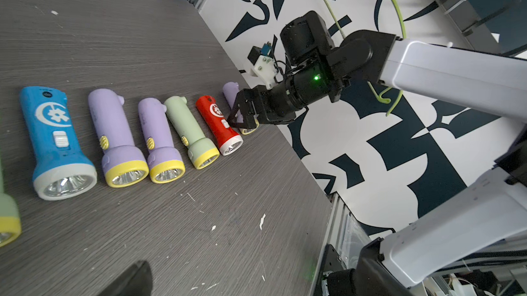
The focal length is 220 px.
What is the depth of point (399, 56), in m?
0.271
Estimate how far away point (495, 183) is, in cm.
26.7
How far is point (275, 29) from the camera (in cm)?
62.4
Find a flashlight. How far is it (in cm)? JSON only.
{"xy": [65, 172], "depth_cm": 20.2}
